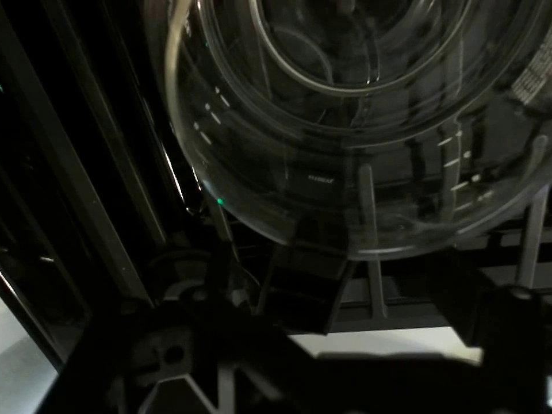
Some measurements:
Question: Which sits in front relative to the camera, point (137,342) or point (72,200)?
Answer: It's point (137,342).

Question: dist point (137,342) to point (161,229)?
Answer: That's roughly 22.3 centimeters.

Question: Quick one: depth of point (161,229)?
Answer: Point (161,229) sits about 31.5 centimeters away.

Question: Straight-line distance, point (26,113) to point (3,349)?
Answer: It comes to 32.0 centimeters.

